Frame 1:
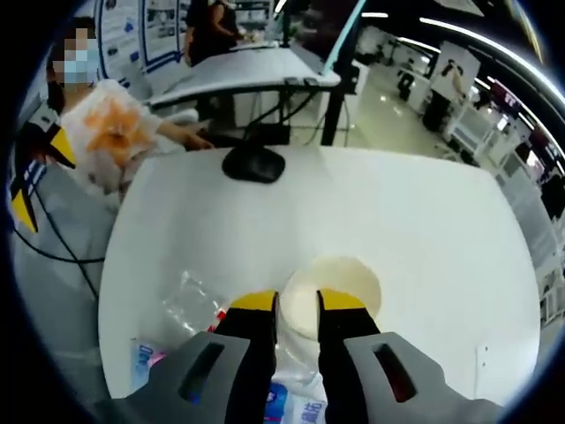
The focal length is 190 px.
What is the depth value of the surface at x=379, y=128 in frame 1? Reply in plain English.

About 80.0 inches.

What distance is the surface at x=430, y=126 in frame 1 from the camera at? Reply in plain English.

Roughly 86.2 inches from the viewpoint.

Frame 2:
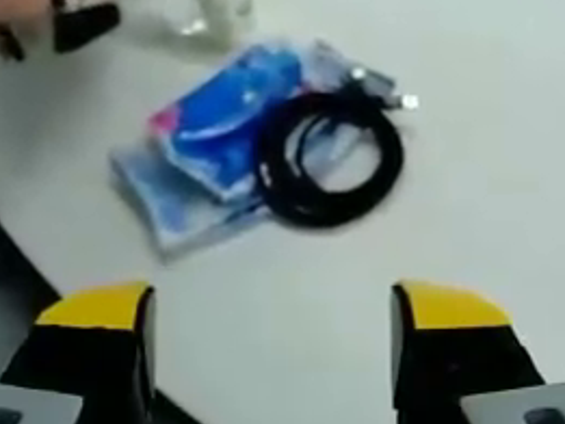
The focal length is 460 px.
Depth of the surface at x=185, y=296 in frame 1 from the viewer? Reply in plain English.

I'd say 6.6 inches.

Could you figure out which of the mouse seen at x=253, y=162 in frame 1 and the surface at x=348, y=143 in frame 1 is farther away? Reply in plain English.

Probably the surface at x=348, y=143 in frame 1.

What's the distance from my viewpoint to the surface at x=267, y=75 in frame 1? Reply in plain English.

Roughly 7.6 inches from the viewpoint.

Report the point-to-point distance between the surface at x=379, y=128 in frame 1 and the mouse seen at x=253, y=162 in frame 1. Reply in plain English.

The distance is about 90.8 inches.

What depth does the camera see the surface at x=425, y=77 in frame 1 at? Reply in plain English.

About 87.8 inches.

